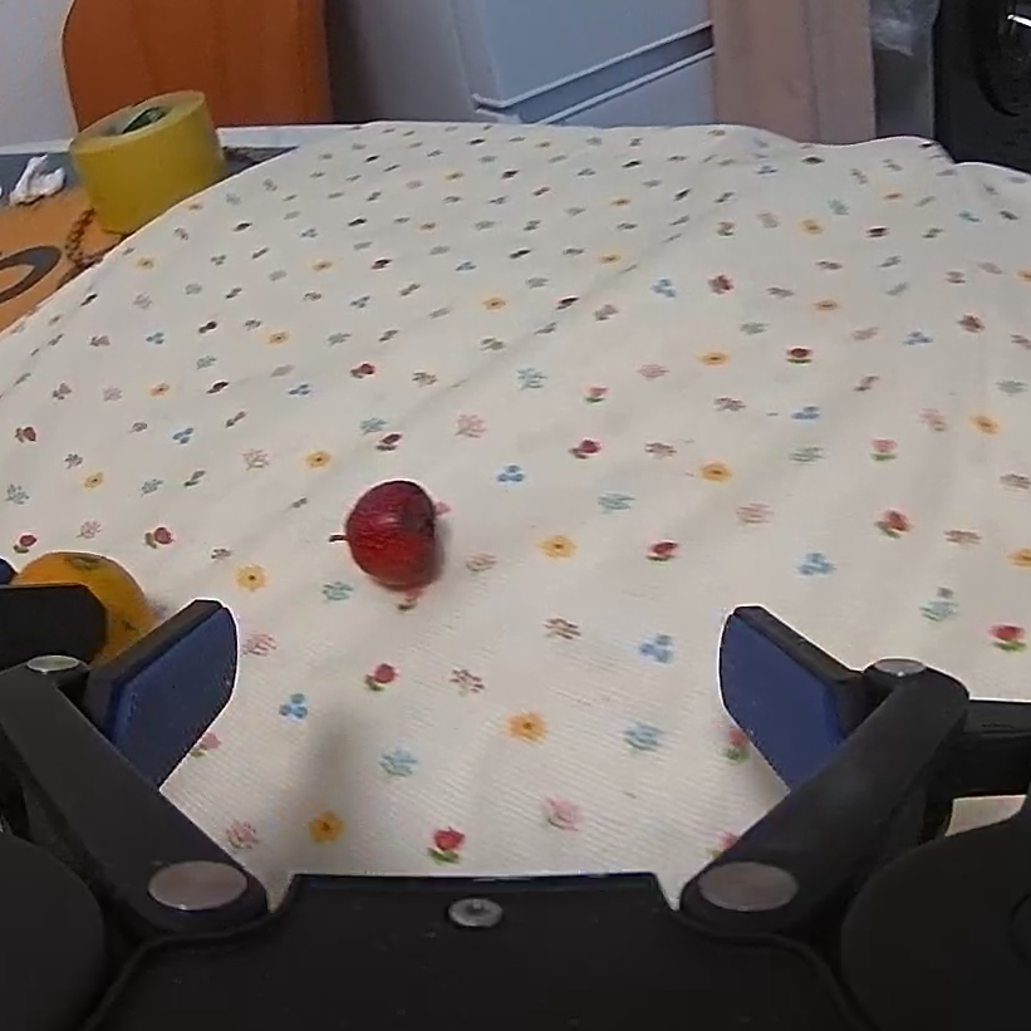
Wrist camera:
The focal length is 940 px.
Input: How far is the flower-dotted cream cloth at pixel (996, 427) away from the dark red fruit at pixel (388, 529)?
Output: 6.4 inches
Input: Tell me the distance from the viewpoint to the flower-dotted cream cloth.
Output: 8.9 inches
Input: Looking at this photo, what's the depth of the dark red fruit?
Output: 8.6 inches
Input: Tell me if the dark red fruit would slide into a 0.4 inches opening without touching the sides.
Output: no
